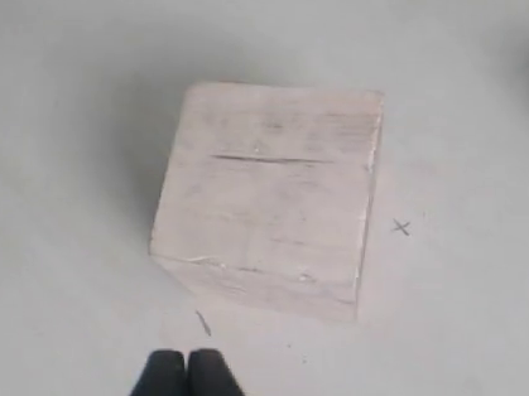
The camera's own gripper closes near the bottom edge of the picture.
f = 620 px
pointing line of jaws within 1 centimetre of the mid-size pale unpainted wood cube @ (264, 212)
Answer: No
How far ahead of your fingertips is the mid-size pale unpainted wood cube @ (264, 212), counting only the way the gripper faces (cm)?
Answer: 11.7 centimetres along the approach axis.
